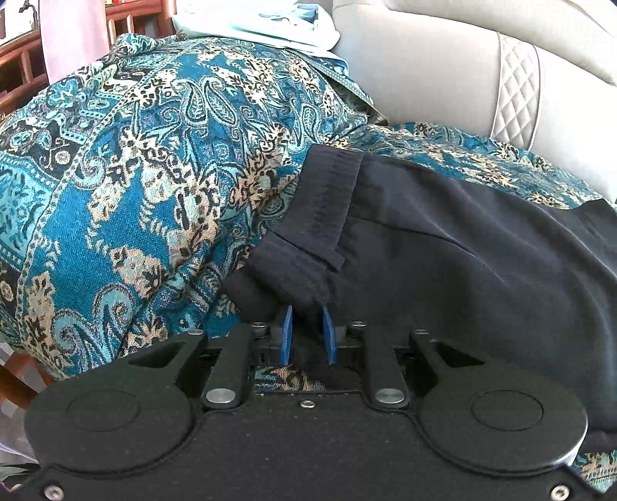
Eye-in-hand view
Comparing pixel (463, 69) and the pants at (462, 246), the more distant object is pixel (463, 69).
